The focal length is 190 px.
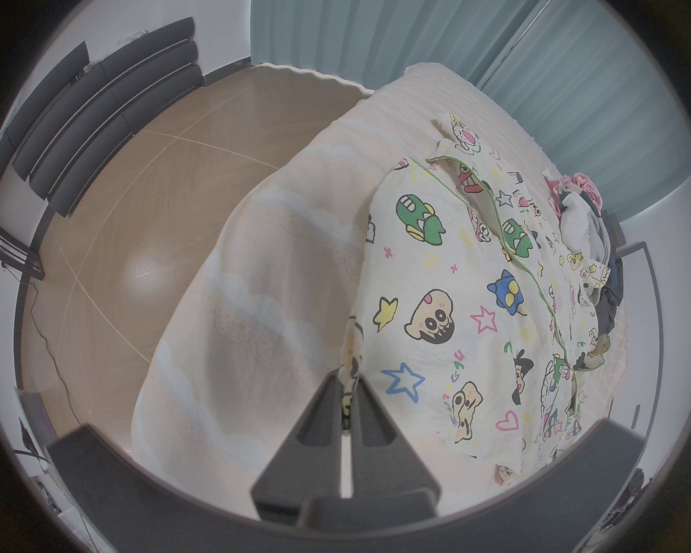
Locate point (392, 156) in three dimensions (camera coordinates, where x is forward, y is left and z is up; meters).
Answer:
(0.176, -0.050, 0.129)

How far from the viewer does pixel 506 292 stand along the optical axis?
0.471ft

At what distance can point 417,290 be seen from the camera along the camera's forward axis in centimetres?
11.4

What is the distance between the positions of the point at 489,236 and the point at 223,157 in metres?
0.92

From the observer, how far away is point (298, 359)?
3.87 inches

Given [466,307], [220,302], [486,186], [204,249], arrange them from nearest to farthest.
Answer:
[220,302], [466,307], [486,186], [204,249]

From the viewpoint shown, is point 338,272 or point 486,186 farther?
point 486,186

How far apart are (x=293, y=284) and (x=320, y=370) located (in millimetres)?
54

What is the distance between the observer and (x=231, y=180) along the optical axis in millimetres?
591

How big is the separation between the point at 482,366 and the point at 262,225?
19.8 centimetres

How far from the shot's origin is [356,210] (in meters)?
0.14

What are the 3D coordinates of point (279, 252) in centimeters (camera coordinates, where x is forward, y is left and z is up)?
(12.0, 4.4, 1.6)

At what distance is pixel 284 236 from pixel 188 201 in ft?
2.34

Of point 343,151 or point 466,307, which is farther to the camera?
point 343,151

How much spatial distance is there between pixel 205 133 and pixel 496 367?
47.65 inches

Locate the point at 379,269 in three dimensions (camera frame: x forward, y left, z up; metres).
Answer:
(0.110, -0.021, 0.004)

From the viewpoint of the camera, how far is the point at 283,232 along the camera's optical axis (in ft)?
0.41

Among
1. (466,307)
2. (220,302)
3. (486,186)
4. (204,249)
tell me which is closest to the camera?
(220,302)

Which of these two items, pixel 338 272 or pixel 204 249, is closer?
pixel 338 272

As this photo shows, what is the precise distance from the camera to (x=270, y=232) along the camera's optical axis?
0.409 ft

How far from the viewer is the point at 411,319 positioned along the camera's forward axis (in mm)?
107

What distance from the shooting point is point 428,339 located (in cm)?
10.6

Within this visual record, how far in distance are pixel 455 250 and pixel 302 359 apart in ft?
0.45
